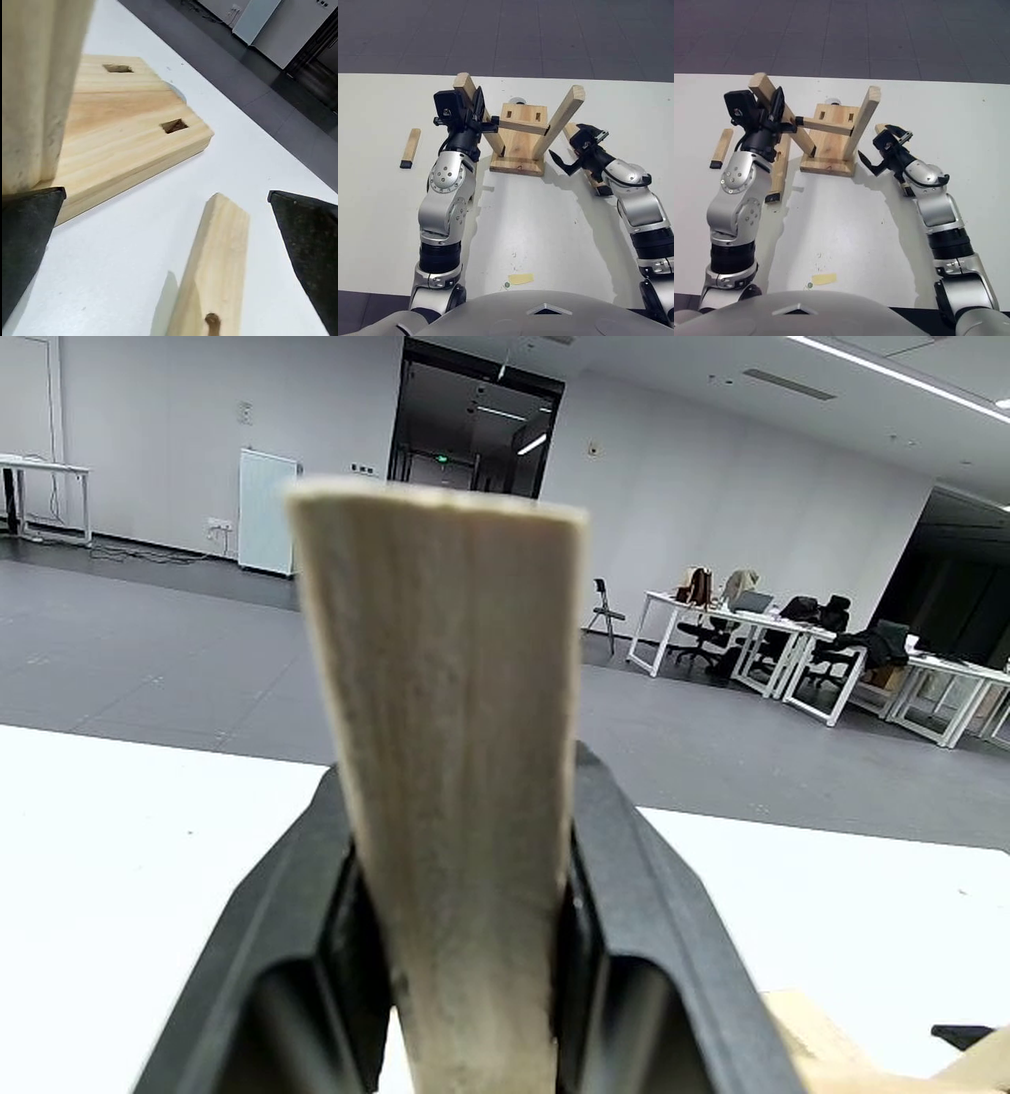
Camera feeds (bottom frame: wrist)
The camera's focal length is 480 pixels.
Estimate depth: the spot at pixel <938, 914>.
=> It's roughly 0.432 meters from the lens.
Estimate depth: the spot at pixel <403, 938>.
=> It's roughly 0.062 meters from the lens.
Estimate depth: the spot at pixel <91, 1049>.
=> It's roughly 0.202 meters from the lens.
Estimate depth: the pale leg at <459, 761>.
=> It's roughly 0.055 meters from the lens.
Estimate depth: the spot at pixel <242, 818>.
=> It's roughly 0.354 meters from the lens.
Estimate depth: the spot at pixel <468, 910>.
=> It's roughly 0.060 meters from the lens.
